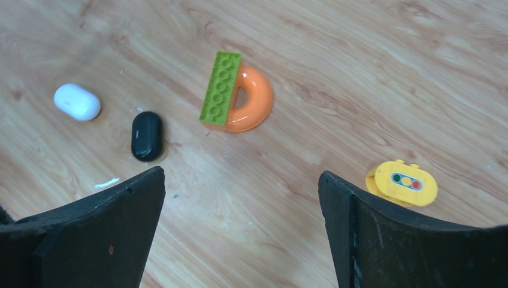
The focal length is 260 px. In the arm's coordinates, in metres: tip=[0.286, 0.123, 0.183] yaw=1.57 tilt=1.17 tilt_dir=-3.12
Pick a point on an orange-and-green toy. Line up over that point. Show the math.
Orange-and-green toy: at (236, 92)
Where the gripper would land: (257, 197)
Gap right in the image ≈ -0.024 m
Gap up in the image ≈ 0.131 m
Image right, in the arm's axes = (cos(yaw), sin(yaw)) = (cos(1.57), sin(1.57)) = (0.001, 1.000)
Image up, in the arm's axes = (-sin(yaw), cos(yaw)) = (-1.000, 0.001)
Move = gap right × image right + gap up × image up = -0.024 × (0.001, 1.000) + 0.131 × (-1.000, 0.001) = (-0.131, -0.024) m
Goal = tip + move = (0.286, 0.123) + (-0.131, -0.024) = (0.155, 0.099) m
Length of the move = √((-0.131)² + (-0.024)²) = 0.133 m
Lined up already (within 0.02 m)? 0.133 ≥ 0.02, so no
